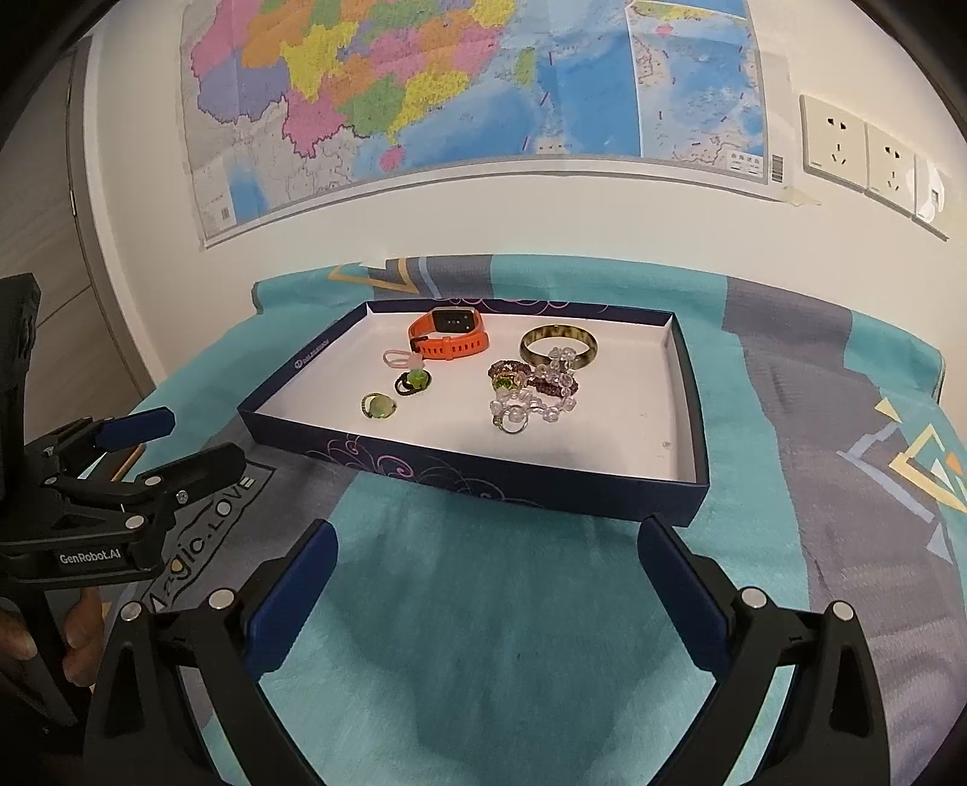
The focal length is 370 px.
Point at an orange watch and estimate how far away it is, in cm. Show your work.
Position in the image: (441, 320)
Opposite edges: (409, 339), (483, 327)
Span in the image = sqrt((483 - 409)^2 + (339 - 327)^2) = 75 px
True span ≈ 6.2 cm
Depth = focal length * true span / span in the image = 370 * 6.2 / 75 = 30.6 cm
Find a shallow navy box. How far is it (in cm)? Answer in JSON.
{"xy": [639, 418], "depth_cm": 22.0}
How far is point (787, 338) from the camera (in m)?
0.289
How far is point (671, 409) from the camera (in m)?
0.224
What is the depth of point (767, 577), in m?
0.124
